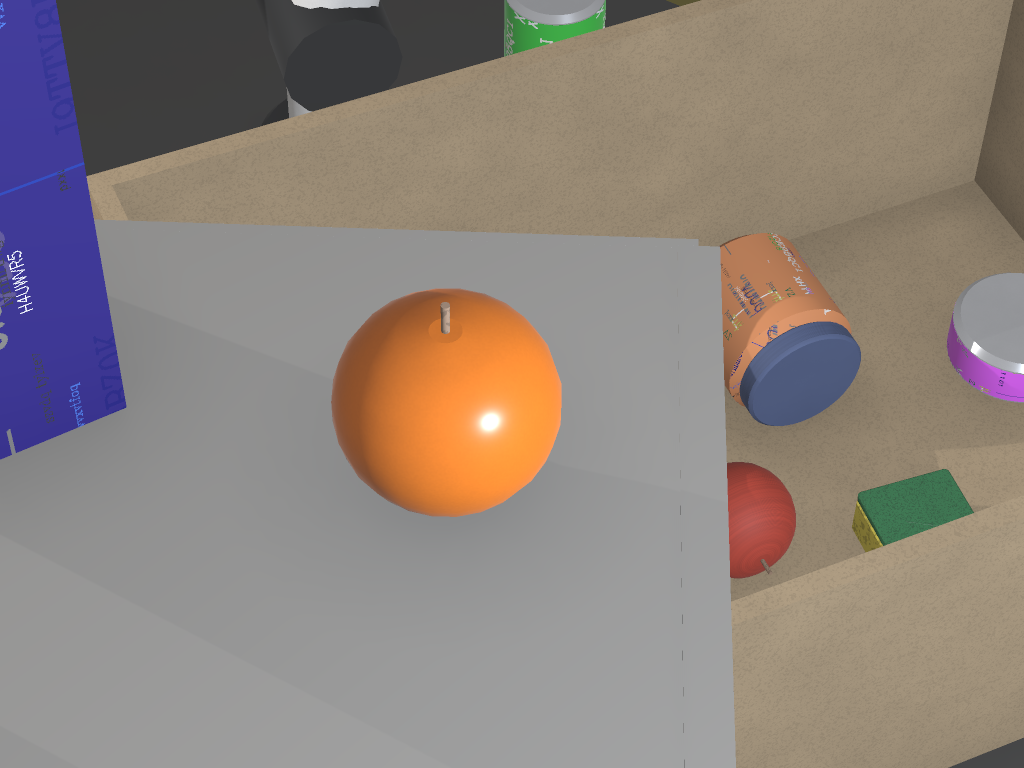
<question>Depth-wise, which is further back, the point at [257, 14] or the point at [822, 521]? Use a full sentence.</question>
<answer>Out of the point at [257, 14] and the point at [822, 521], the one further from the camera is the point at [257, 14].</answer>
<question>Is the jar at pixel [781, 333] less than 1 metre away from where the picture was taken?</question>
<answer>Nope</answer>
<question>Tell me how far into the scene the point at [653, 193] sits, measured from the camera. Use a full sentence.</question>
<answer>In this image, the depth of the point at [653, 193] is roughly 1.46 metres.</answer>
